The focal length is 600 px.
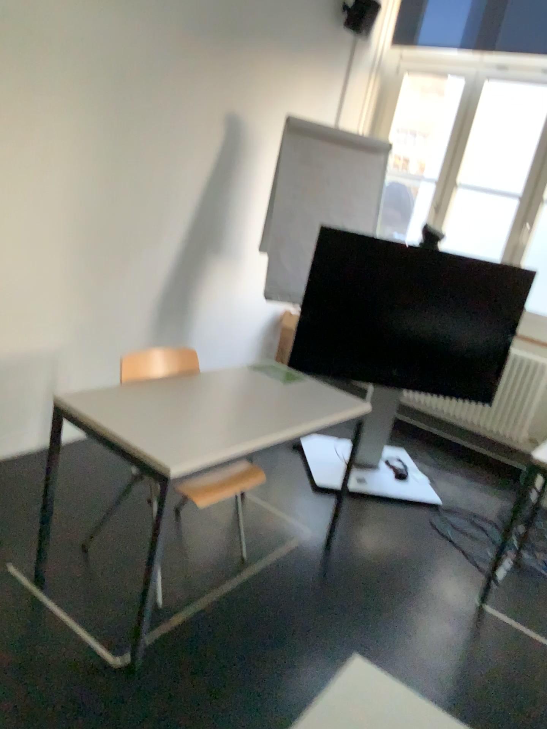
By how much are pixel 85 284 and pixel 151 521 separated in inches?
58.0

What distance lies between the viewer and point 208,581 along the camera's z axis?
2.37 meters

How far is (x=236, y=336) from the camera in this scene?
4266 mm

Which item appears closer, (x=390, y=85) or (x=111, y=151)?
(x=111, y=151)

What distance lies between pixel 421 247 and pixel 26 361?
2.21m

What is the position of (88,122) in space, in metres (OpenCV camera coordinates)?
(-0.84, -1.07, 2.76)

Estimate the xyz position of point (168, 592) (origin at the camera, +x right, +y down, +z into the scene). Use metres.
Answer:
(-0.39, 0.88, 2.25)

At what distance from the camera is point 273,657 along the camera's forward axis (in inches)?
81.3

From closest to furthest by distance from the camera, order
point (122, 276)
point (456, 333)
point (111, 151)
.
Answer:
1. point (111, 151)
2. point (122, 276)
3. point (456, 333)

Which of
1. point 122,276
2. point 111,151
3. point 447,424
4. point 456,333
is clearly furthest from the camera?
point 447,424

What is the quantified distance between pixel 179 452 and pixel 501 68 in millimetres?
3800

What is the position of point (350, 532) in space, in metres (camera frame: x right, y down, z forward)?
(0.38, 0.87, 2.97)

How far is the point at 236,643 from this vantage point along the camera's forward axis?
2094 mm

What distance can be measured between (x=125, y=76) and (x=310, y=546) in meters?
2.35

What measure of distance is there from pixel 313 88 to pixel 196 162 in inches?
47.3

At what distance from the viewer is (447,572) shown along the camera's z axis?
2.79 m

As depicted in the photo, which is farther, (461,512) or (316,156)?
(316,156)

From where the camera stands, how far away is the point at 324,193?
372cm

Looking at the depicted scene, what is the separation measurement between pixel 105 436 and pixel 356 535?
1571 millimetres

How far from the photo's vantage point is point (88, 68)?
2680mm

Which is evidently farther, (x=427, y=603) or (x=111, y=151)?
(x=111, y=151)

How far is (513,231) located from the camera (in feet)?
13.9

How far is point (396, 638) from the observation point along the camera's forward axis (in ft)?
7.55
